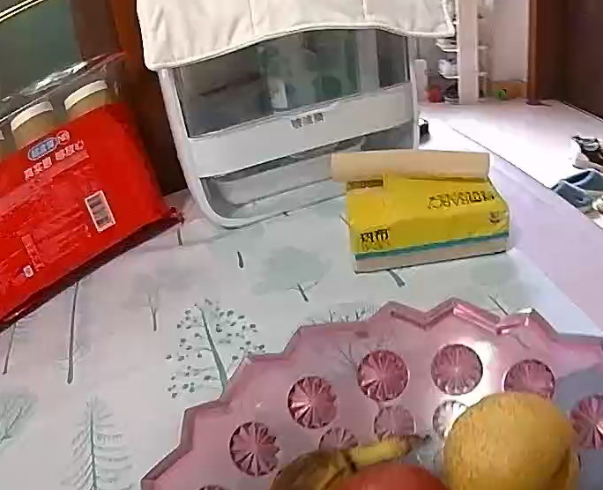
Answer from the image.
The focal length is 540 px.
The spot at 115,240 — depth? No need to be exact. Tell me briefly.
Answer: It's roughly 588 mm from the lens.
The spot at 436,437 — depth? No need to be exact. Tell me briefly.
Answer: It's roughly 282 mm from the lens.
The spot at 197,464 — depth? No need to be exact. Tell me briefly.
Answer: It's roughly 255 mm from the lens.
